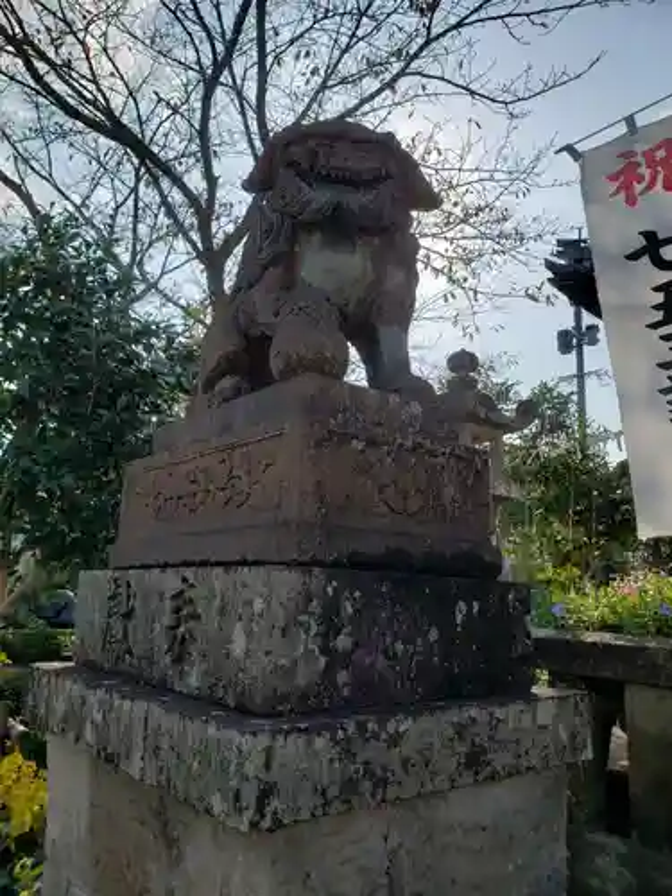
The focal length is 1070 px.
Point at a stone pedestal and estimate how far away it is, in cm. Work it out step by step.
Pixel: (312, 488)
Edge pixels: (126, 488), (488, 488)
Size in the image = 488 − 126 = 362 px
Real size ≈ 98.9 cm
Distance = focal length × real size / size in the image = 1070 × 98.9 / 362 = 292.3 cm
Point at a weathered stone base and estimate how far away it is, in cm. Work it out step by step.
Pixel: (307, 635)
Edge pixels: (77, 624), (529, 646)
Size in the image = √((529 − 77)² + (646 − 624)²) = 453 px
Real size ≈ 115.7 cm
Distance = focal length × real size / size in the image = 1070 × 115.7 / 453 = 273.3 cm
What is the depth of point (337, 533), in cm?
275.0
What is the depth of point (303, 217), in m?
3.265
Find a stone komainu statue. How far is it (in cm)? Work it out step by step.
Pixel: (323, 264)
Edge pixels: (280, 379), (370, 131)
Size in the image = √((370 − 280)² + (379 − 131)²) = 264 px
Real size ≈ 81.6 cm
Distance = focal length × real size / size in the image = 1070 × 81.6 / 264 = 330.7 cm
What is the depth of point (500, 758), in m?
2.766
